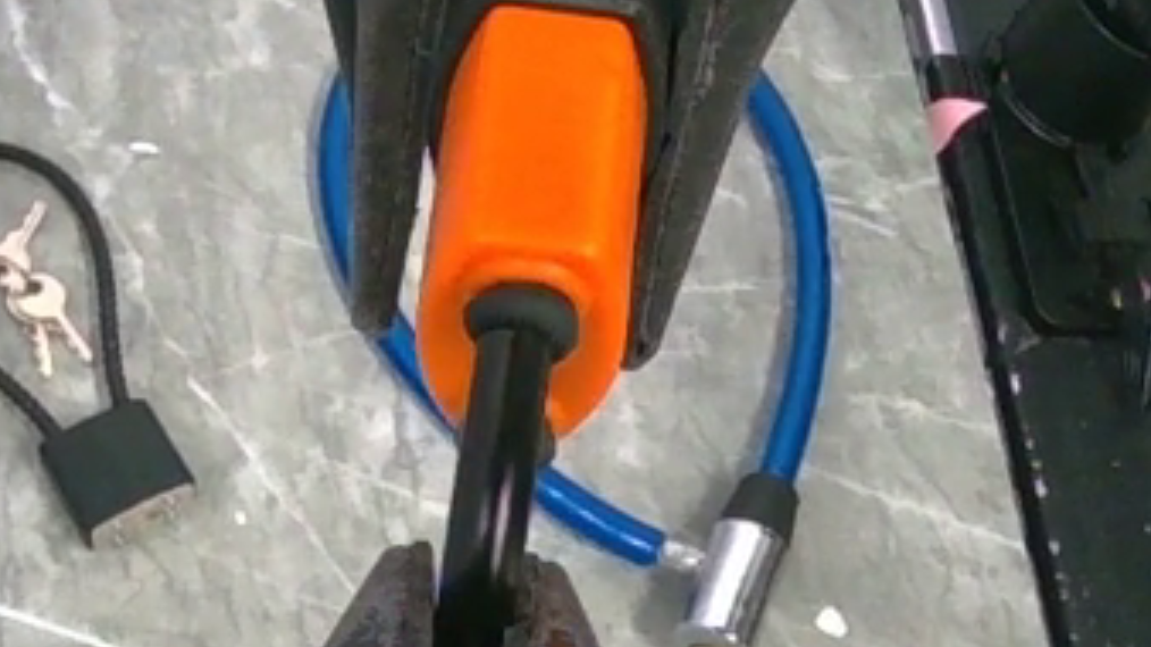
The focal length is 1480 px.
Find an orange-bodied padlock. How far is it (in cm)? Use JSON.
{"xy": [546, 117], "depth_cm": 13.2}
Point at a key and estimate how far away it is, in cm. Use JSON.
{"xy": [5, 260], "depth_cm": 44.5}
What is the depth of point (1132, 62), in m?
0.49
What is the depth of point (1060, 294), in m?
0.52
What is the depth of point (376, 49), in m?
0.15
